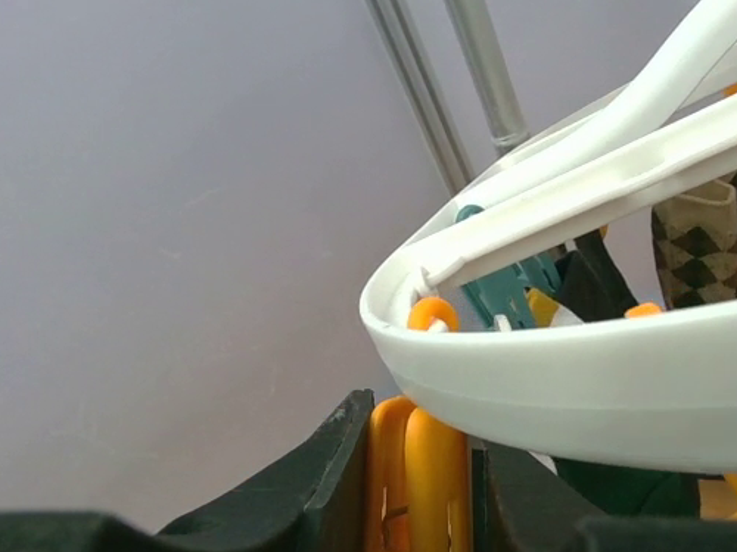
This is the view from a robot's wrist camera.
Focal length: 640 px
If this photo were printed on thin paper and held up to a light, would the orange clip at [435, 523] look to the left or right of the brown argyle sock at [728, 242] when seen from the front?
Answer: Left.
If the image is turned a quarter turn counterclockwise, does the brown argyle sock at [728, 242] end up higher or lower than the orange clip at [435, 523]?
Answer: Higher.
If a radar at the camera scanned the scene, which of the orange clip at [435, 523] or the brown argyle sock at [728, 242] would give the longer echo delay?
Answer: The brown argyle sock.
